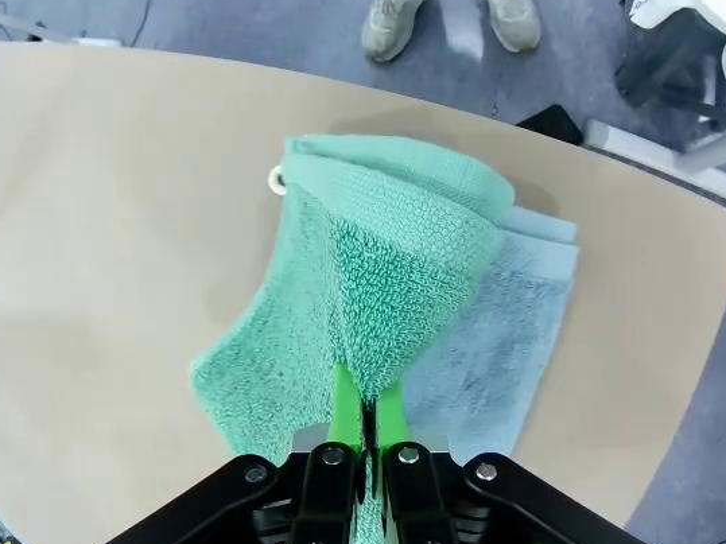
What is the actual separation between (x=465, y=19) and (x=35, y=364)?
46.38 inches

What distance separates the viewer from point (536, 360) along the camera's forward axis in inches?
9.78

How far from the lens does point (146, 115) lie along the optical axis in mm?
347

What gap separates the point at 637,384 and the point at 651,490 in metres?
1.121

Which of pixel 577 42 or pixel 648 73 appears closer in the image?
pixel 648 73

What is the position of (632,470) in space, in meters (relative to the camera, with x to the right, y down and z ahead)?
(0.173, 0.127, 0.261)

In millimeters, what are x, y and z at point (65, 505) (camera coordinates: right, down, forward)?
(-316, 249, 409)

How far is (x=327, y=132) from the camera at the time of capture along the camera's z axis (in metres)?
0.306

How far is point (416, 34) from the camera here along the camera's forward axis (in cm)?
114.7

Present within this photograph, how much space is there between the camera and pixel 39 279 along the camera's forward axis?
391 mm

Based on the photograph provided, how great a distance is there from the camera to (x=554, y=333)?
246 mm

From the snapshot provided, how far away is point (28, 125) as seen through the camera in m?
0.391

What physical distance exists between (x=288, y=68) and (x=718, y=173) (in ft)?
3.751

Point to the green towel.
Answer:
(364, 275)

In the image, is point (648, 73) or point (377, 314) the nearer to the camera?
point (377, 314)

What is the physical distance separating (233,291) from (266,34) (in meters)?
1.172

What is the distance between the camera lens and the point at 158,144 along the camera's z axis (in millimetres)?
344

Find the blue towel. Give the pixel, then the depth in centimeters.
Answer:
[512,302], 25.0 centimeters
